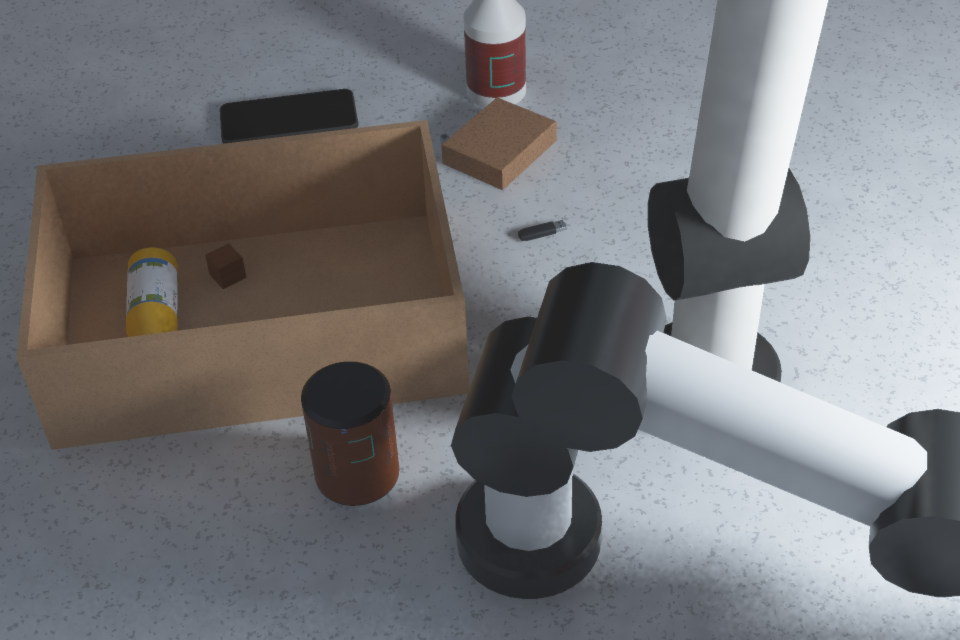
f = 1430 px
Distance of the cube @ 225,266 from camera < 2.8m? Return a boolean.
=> true
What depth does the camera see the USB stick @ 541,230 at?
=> 1.46m
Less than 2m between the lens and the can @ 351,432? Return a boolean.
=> true
